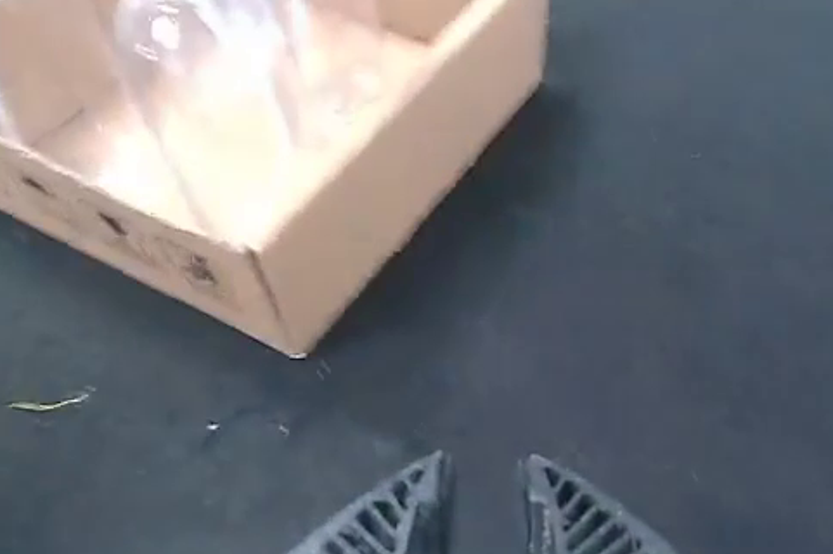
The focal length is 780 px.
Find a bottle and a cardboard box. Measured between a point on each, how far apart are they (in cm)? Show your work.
Bottle: at (224, 172), depth ~ 27.4 cm
Cardboard box: at (279, 274), depth ~ 21.5 cm
Gap in the image plane ~ 5.5 cm
Depth gap = 27.4 - 21.5 = 5.9 cm
Total distance = sqrt(gap in the image plane**2 + depth gap**2) = sqrt(5.5**2 + 5.9**2) = 8.1 cm
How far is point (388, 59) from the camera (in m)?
0.30
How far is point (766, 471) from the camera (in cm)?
20.8
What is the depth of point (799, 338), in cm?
22.7
